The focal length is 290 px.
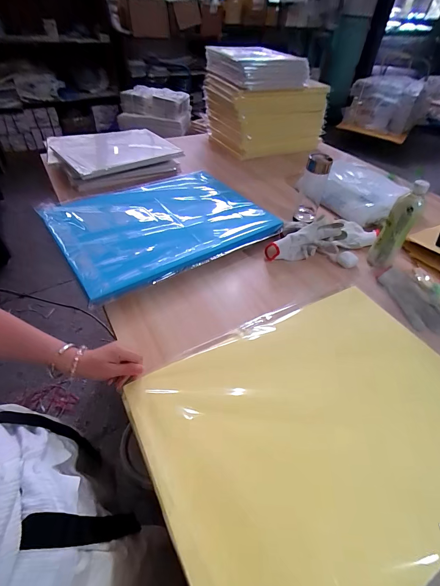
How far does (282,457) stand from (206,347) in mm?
221

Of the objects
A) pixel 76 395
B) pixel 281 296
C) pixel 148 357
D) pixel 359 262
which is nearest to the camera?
pixel 148 357

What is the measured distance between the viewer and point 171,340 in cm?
57.0

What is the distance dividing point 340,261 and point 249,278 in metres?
0.249

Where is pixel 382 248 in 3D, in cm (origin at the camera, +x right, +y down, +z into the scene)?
(40.4, -11.0, 72.4)

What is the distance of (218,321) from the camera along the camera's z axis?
0.607 metres

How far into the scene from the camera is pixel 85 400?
1.287 meters

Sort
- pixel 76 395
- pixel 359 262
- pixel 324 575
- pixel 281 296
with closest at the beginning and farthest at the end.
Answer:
pixel 324 575 < pixel 281 296 < pixel 359 262 < pixel 76 395

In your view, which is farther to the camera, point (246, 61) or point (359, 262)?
point (246, 61)

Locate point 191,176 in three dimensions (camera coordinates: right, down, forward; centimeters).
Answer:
(-10.0, -41.4, 103.7)

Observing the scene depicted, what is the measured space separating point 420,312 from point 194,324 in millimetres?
490

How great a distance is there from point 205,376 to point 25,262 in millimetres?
1832

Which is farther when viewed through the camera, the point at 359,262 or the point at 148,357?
the point at 359,262

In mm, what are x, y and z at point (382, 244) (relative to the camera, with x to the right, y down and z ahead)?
(402, -120, 721)

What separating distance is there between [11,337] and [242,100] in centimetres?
113.1

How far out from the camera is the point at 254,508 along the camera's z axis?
1.175 ft

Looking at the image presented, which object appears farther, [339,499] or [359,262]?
[359,262]

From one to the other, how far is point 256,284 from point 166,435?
386mm

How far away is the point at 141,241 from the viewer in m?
0.726

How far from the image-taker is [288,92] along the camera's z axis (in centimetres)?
114.8

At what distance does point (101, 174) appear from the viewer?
0.945 metres

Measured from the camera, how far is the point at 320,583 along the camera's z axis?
311 millimetres

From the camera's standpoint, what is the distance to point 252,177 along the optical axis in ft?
4.006
